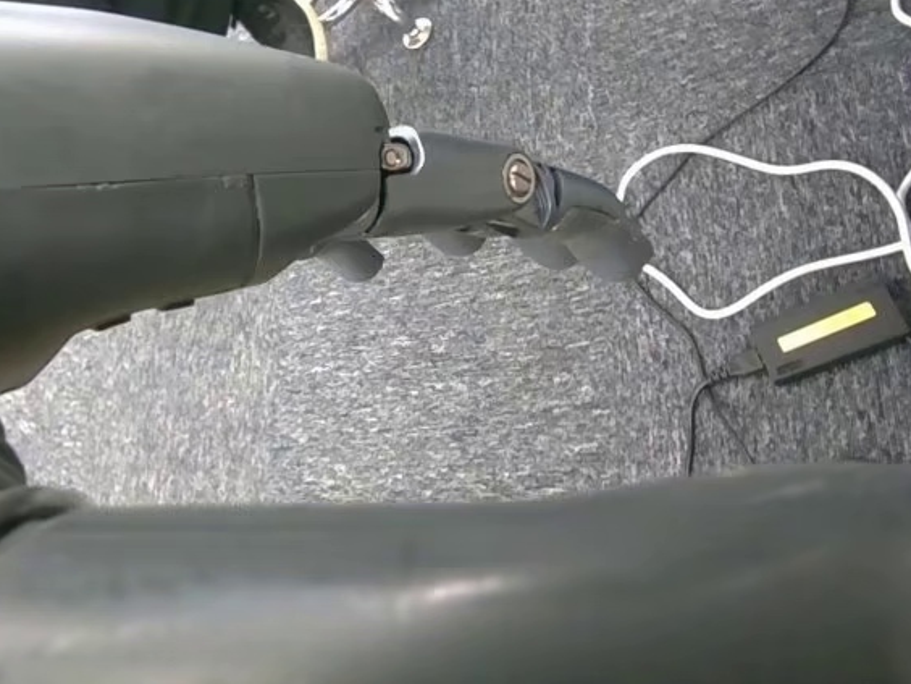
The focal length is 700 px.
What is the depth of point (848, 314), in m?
0.438
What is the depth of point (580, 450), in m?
0.525
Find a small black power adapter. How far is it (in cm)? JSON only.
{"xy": [827, 330], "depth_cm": 44.2}
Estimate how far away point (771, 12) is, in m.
0.496
